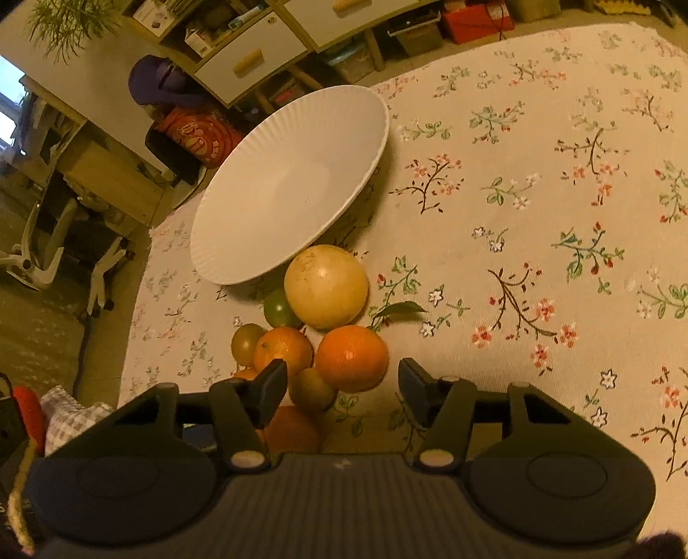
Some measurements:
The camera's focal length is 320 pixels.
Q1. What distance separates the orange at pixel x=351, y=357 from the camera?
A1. 155 mm.

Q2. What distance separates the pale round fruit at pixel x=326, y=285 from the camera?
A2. 175 mm.

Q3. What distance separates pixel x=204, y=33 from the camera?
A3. 734 mm.

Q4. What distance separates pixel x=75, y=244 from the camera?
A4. 1410 mm.

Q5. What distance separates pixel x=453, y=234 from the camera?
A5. 178 mm.

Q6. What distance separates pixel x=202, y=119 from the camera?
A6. 1070 mm.

